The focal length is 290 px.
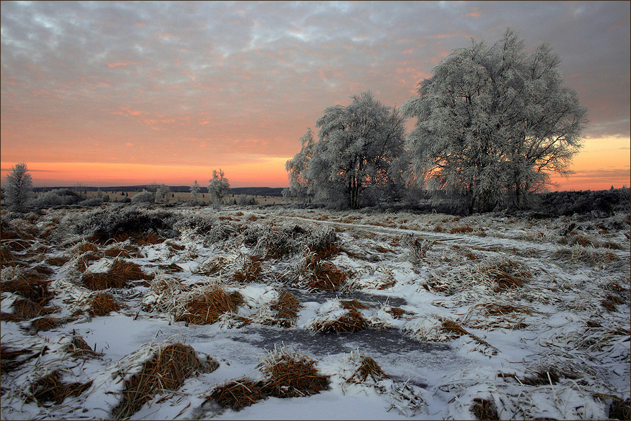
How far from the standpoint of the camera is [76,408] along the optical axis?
2.15 meters

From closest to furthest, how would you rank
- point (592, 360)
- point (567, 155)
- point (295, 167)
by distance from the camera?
point (592, 360), point (567, 155), point (295, 167)

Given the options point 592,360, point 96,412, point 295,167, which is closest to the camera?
point 96,412

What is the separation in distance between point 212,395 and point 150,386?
1.75ft

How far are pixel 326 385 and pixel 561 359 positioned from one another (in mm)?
2382

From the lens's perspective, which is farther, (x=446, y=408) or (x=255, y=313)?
(x=255, y=313)

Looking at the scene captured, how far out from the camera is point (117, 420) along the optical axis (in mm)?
2111

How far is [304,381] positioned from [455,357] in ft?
5.75

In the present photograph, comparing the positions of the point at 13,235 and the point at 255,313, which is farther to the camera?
the point at 13,235

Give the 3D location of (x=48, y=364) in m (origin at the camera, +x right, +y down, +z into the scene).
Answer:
(-2.32, 1.34, 2.48)

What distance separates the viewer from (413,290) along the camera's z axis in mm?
5371

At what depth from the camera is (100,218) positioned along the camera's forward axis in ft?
29.3

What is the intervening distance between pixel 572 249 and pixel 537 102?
14.4 m

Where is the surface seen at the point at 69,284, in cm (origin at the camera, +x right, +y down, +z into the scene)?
(-394, 118, 459)

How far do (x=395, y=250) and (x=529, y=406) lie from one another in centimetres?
591

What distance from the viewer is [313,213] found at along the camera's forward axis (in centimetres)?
2381

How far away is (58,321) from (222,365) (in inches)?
91.2

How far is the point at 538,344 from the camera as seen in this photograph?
3340mm

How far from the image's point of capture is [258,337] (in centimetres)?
364

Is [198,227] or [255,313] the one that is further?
[198,227]

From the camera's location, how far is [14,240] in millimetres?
5984

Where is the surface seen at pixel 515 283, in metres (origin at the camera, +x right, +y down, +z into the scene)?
(3.66, 1.34, 5.25)

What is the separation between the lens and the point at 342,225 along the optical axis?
49.4 ft
